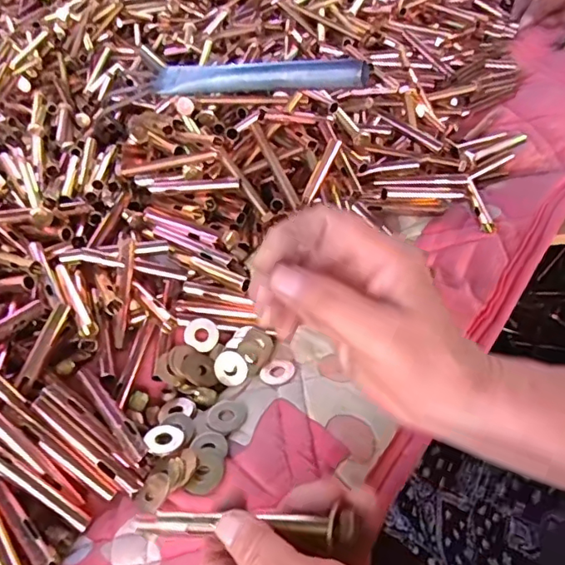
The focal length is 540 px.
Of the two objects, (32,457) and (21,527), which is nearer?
(21,527)

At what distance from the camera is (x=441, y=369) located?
225 mm

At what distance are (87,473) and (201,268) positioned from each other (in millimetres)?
171

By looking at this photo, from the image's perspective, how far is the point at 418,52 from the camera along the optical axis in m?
0.668

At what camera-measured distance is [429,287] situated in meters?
0.238

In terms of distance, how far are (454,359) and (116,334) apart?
0.251 metres

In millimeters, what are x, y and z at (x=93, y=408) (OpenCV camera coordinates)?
(-120, 80, 336)

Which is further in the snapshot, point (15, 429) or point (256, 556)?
point (15, 429)

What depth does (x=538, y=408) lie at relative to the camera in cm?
23.8

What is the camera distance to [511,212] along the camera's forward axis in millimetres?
468

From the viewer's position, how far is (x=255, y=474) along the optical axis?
309mm

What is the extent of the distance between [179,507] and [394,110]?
0.434 m

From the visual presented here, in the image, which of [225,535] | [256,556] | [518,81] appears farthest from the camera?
[518,81]

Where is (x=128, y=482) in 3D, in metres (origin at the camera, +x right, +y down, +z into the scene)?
(-0.090, 0.116, 0.308)

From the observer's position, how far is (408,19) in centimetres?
71.1

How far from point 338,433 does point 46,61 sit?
0.690 metres

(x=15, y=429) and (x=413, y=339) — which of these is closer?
(x=413, y=339)

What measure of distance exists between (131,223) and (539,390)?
35.3 centimetres

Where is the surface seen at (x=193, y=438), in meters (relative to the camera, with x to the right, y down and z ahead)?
(-0.055, 0.097, 0.330)

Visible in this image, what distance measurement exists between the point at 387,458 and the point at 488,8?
2.594 ft

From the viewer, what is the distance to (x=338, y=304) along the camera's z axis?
0.742ft

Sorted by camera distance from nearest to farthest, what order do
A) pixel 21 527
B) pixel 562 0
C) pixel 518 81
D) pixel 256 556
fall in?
pixel 256 556
pixel 21 527
pixel 518 81
pixel 562 0

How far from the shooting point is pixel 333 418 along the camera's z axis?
33.7 centimetres
